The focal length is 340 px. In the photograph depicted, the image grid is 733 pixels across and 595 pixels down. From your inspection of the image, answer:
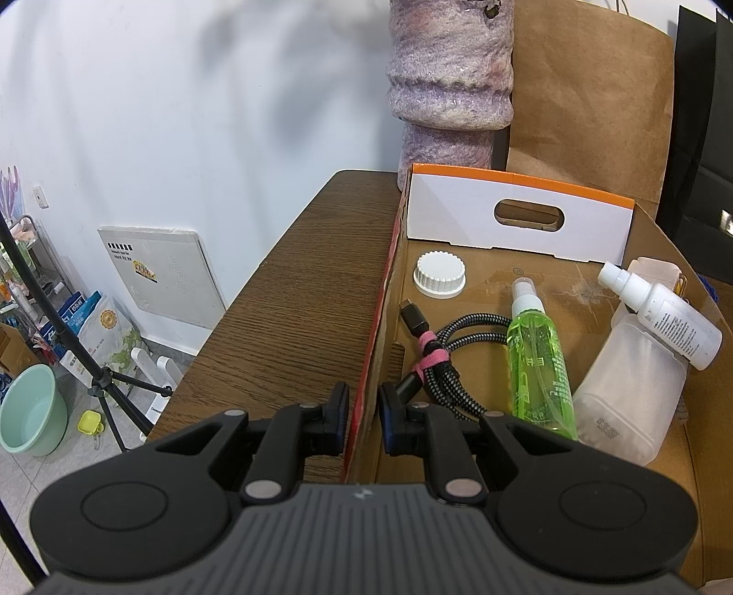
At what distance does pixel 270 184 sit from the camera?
522 millimetres

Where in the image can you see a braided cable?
(447,368)

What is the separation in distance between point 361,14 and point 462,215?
296mm

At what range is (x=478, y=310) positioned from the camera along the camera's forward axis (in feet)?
0.78

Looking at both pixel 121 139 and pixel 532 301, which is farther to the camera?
pixel 121 139

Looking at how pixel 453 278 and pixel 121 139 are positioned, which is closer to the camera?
pixel 453 278

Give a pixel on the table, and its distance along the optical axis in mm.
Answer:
(303, 293), 264 mm

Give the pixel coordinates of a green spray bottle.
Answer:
(538, 362)

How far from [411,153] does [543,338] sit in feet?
0.81

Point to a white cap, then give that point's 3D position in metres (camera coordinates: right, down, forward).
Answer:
(439,275), at (0.053, -0.022, 0.244)

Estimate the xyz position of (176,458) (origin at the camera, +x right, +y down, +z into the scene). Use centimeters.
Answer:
(-4.1, 3.3, 6.0)

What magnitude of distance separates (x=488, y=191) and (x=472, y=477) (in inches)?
10.12

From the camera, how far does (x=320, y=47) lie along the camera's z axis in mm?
350

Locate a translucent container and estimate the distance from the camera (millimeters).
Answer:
[628, 394], 131 millimeters

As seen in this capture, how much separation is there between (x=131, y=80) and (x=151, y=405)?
0.98m

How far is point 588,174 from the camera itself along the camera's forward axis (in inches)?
11.89

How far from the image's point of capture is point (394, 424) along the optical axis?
0.09 metres

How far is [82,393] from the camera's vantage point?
1.02 m

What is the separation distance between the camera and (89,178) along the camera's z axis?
60.8cm

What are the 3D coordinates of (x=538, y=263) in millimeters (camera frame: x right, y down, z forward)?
(153, -38, 277)

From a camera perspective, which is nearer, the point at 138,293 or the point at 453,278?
the point at 453,278

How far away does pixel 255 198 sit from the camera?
54.7cm

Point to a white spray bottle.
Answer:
(664, 316)
